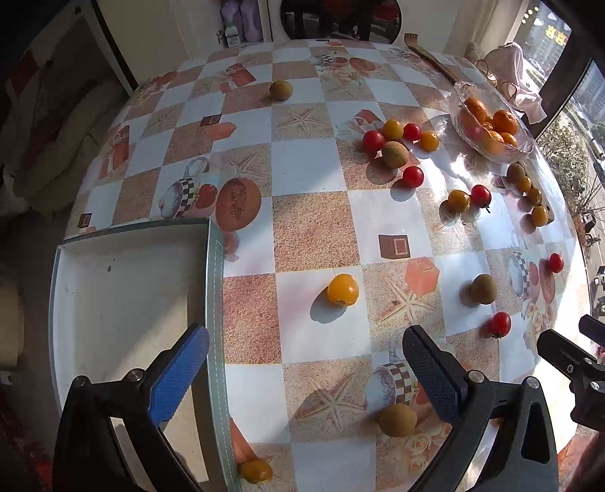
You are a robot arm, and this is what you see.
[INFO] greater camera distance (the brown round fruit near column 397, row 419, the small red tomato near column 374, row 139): the small red tomato
